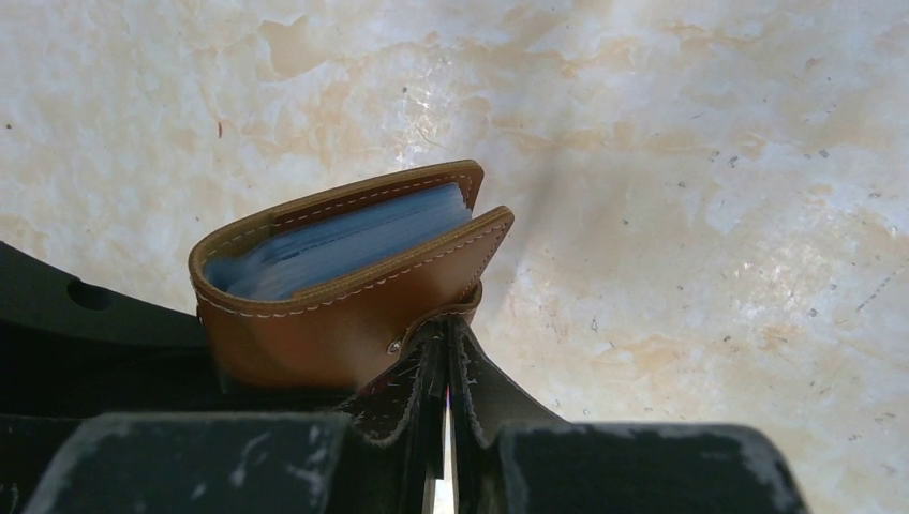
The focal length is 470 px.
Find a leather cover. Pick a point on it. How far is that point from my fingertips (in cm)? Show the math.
Where the fingertips would meet: pixel (442, 323), depth ≈ 14.9 cm
Leather cover: pixel (304, 342), depth ≈ 10.0 cm
Ahead = object depth − fingertip depth = 10.0 − 14.9 = -4.9 cm
Right of the fingertips ≈ -2.8 cm
Down from the fingertips ≈ -0.3 cm
Straight-line distance = √(ahead² + right² + down²) = √((-4.9)² + (-2.8)² + (-0.3)²) = 5.7 cm
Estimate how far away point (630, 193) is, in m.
0.193
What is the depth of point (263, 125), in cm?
25.5
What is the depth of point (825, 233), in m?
0.170
